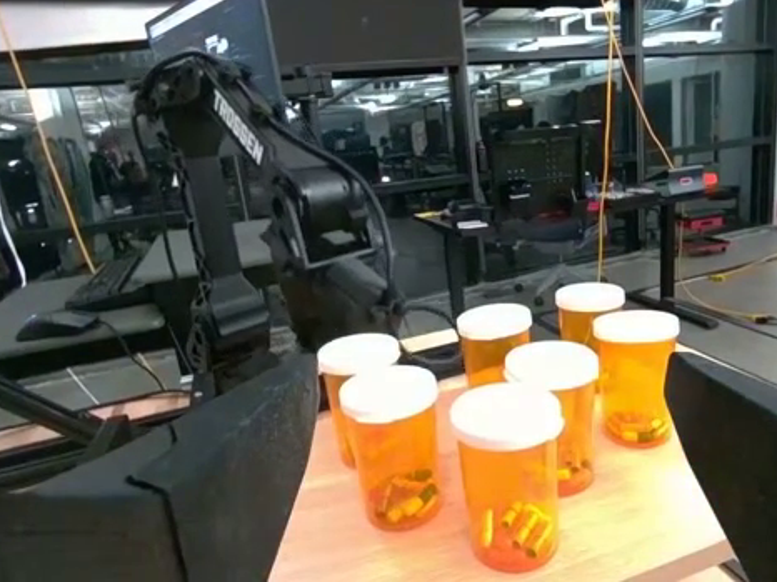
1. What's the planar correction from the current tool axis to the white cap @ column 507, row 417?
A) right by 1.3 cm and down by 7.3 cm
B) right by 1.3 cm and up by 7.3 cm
A) right by 1.3 cm and down by 7.3 cm
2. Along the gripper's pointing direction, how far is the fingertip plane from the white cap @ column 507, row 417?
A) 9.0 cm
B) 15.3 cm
A) 9.0 cm
